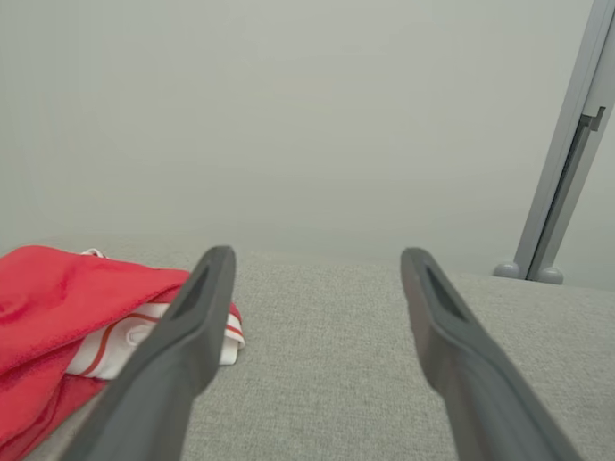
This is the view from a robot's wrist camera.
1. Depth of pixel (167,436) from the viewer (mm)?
~68 mm
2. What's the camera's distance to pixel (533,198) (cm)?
~65 cm
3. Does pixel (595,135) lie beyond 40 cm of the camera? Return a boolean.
true
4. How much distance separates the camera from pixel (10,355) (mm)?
~217 mm
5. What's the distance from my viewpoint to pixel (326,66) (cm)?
~62 cm
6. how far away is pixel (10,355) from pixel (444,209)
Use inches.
~23 in
